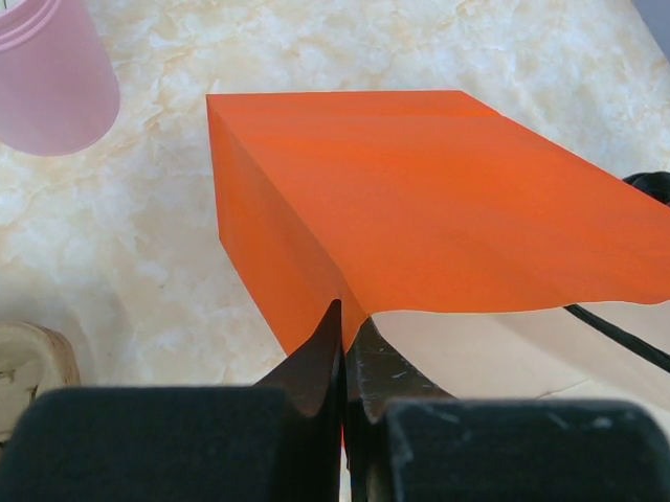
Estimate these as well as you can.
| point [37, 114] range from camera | 0.313 meters |
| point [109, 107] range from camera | 0.371 meters |
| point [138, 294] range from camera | 0.366 meters |
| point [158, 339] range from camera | 0.363 meters |
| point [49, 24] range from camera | 0.258 meters |
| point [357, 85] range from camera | 0.446 meters |
